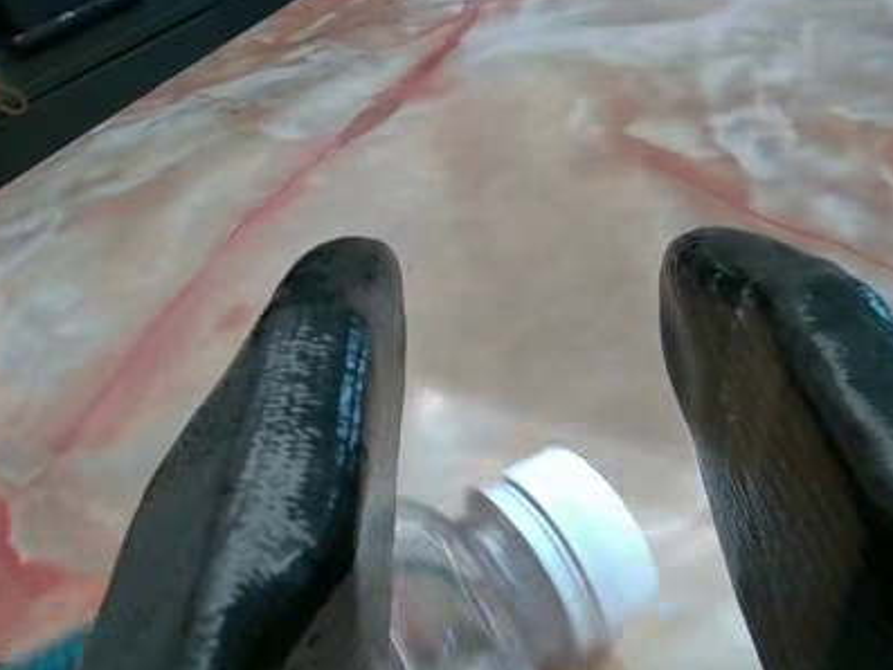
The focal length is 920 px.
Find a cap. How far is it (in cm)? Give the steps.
Position in the image: (565, 509)
Edges: (524, 462), (629, 619)
Apparent size = sqrt((629 - 524)**2 + (619 - 462)**2) = 189 px
Real size ~ 2.9 cm
Depth = focal length * real size / apparent size = 920 * 2.9 / 189 = 14.1 cm
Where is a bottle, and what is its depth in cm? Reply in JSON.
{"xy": [516, 587], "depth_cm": 14.0}
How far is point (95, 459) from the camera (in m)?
0.23
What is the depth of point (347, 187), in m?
0.31
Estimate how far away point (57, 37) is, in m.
1.10
